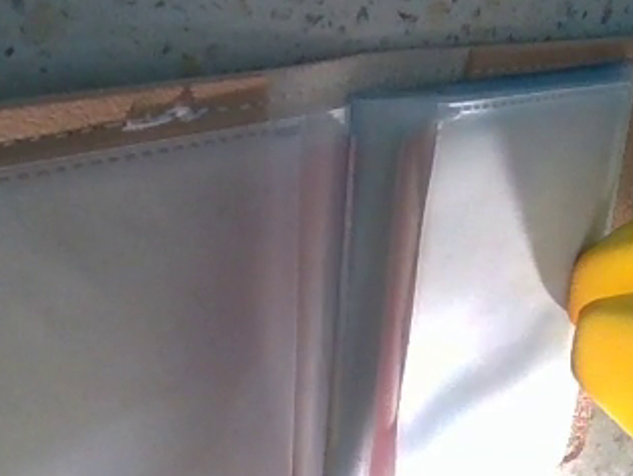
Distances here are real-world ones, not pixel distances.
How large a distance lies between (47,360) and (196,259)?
0.024 meters

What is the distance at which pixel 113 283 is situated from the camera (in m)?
0.102

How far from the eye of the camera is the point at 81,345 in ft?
0.335

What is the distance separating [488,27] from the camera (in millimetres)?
133

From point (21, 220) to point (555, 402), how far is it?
0.398 feet

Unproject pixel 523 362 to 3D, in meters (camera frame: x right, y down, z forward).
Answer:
(0.041, 0.024, 0.155)

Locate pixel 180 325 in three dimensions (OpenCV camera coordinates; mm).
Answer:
(-19, 12, 110)

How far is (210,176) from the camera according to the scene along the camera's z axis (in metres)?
0.106

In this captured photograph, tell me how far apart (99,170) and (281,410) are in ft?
0.171

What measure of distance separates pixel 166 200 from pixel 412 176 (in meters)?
0.038

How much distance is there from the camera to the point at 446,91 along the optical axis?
0.123 metres

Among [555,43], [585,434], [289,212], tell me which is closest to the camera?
[289,212]

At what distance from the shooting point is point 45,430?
0.103 meters

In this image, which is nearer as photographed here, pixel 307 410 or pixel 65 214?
pixel 65 214

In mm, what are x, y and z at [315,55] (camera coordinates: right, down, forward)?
(0, -26, 114)

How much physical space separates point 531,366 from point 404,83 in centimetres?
6.7

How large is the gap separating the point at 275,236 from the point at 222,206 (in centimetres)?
1.1

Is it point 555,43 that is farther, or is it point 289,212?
point 555,43

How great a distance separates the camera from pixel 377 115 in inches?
4.59

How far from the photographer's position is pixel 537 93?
0.131 m

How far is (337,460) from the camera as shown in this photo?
136 millimetres

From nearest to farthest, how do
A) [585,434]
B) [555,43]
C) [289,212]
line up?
[289,212], [555,43], [585,434]

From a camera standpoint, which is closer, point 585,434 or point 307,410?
point 307,410
